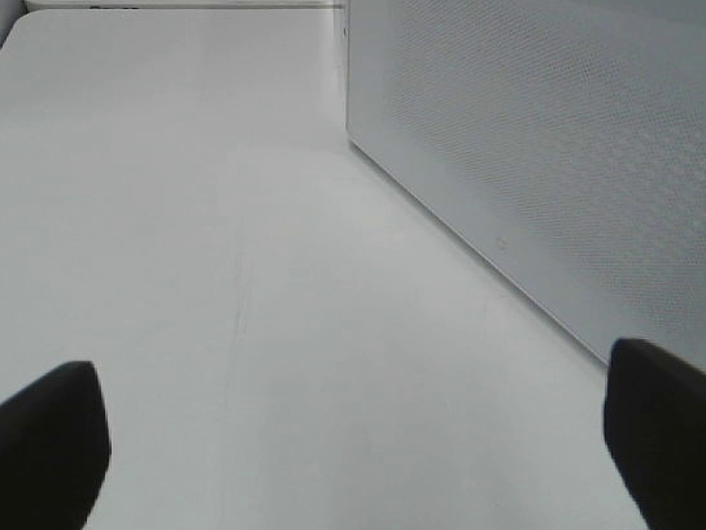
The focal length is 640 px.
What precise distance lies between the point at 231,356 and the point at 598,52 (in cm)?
27.4

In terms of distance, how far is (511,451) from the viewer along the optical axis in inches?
14.78

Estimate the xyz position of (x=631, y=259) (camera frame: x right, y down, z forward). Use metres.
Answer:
(0.147, -0.003, 0.340)

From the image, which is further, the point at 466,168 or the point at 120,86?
the point at 120,86

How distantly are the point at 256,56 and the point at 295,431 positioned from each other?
386 mm

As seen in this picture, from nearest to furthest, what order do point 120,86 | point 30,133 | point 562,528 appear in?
point 562,528 → point 30,133 → point 120,86

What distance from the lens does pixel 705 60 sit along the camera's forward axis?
256 mm

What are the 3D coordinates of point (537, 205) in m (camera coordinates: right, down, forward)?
(0.111, -0.035, 0.382)

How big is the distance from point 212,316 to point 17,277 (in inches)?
5.58

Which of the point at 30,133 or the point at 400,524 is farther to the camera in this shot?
the point at 30,133

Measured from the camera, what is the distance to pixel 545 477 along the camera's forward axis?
366 mm

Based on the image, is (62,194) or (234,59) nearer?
(62,194)

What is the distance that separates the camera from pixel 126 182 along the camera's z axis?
1.668 feet

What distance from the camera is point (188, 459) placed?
0.371m

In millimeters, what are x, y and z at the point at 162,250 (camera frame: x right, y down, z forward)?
(-137, -11, 465)

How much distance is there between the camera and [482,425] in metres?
0.385

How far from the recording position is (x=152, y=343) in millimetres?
417

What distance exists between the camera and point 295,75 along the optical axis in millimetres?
598

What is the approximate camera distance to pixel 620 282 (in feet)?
1.165

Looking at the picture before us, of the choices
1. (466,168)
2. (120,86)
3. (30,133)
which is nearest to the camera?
(466,168)

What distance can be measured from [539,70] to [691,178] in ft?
0.308

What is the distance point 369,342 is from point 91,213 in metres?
0.236

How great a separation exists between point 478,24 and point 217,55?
341mm
